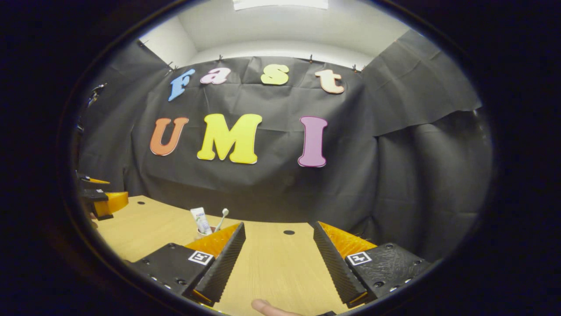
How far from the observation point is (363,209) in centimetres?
71.9

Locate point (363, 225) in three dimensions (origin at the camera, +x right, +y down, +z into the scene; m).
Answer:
(0.533, 0.473, 0.710)

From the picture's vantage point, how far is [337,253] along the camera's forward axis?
0.076 metres

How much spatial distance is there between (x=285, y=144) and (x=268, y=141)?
0.315 ft

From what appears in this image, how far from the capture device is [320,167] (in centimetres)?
75.5

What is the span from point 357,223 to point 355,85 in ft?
3.674

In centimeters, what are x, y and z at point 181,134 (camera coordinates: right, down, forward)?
(-65.9, -20.1, 72.7)

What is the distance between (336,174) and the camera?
2.475ft

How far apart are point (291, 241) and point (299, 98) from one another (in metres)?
0.901

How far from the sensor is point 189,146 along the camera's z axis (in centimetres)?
72.4

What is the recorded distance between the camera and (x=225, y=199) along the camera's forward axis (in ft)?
2.317

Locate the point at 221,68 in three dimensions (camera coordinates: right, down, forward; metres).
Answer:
(-0.494, -0.869, 0.820)

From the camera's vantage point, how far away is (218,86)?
0.791 meters

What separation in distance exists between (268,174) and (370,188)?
632 millimetres

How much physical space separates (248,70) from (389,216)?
1.445 meters

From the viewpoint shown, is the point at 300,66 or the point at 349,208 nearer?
the point at 349,208

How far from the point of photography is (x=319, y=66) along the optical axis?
861 mm

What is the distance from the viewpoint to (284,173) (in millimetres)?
733

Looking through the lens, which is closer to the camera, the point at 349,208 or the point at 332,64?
the point at 349,208

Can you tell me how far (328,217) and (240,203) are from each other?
0.512 metres
